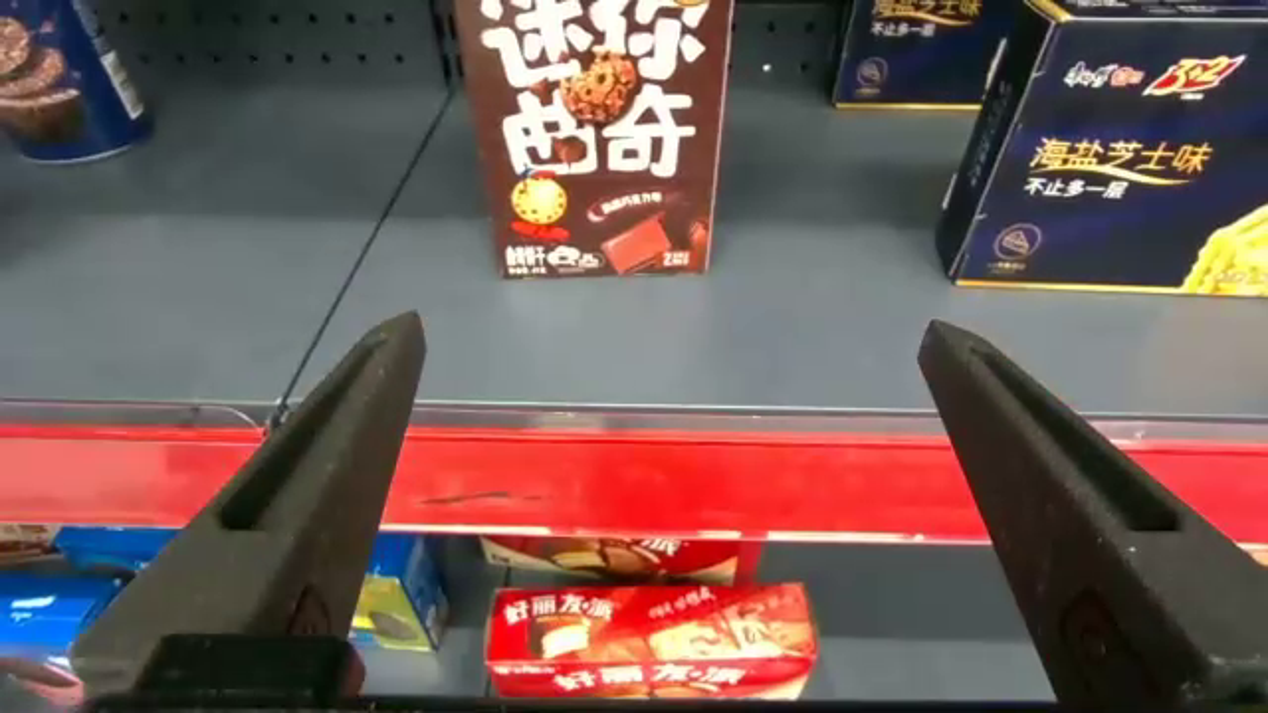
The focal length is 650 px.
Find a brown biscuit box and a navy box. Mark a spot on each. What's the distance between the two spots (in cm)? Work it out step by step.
Brown biscuit box: at (597, 72), depth ≈ 22.1 cm
Navy box: at (1106, 195), depth ≈ 24.5 cm
Difference in the image plane ≈ 19.5 cm
Depth difference = 24.5 - 22.1 = 2.4 cm
Total distance = sqrt(difference in the image plane^2 + depth difference^2) = sqrt(19.5^2 + 2.4^2) = 19.6 cm
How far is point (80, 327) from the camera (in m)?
0.261
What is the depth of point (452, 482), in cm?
23.1
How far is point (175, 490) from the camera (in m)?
0.236
